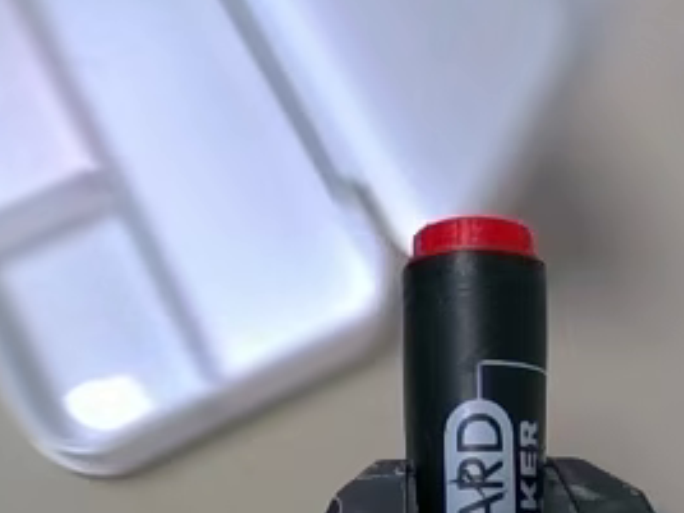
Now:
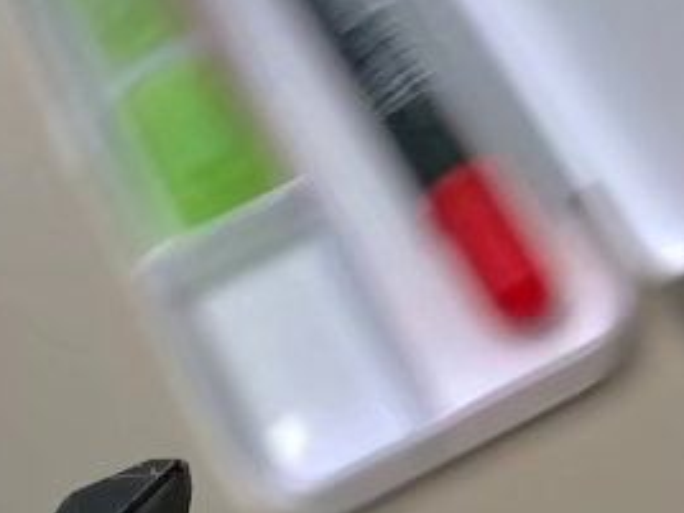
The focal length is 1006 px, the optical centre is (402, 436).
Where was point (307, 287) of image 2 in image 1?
[103, 261]
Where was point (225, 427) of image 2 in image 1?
[24, 387]
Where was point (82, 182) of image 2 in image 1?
out of view
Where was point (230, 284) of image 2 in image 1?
[31, 255]
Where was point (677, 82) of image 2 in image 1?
[421, 88]
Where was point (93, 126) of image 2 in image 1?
out of view
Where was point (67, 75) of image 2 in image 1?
out of view
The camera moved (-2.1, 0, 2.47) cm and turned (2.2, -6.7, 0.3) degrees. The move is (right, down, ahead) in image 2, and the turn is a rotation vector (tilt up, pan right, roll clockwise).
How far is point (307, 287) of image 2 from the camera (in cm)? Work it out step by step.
Same point in image 1: (103, 261)
Lens distortion: small
With the camera's turn undone = (103, 261) rotated by (-2.2, 6.7, -0.3) degrees = (228, 306)
Parallax in x = 228 − 307 = -79 px
Pixels from centre = 228 − 402 = -174 px
Depth = (focal length × move right − pixels from centre × move ahead) ÷ parallax = (1006 × (-2.1) − (-174) × 2.47) ÷ (-79) = (-2112.6 − (-429.78)) ÷ (-79) = -1682.82 ÷ (-79) = 21.3 cm
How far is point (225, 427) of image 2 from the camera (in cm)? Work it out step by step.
Same point in image 1: (24, 387)
Lens distortion: small
With the camera's turn undone = (24, 387) rotated by (-2.2, 6.7, -0.3) degrees = (153, 428)
Parallax in x = 153 − 225 = -72 px
Pixels from centre = 153 − 402 = -249 px
Depth = (focal length × move right − pixels from centre × move ahead) ÷ parallax = (1006 × (-2.1) − (-249) × 2.47) ÷ (-72) = (-2112.6 − (-615.03)) ÷ (-72) = -1497.57 ÷ (-72) = 20.8 cm
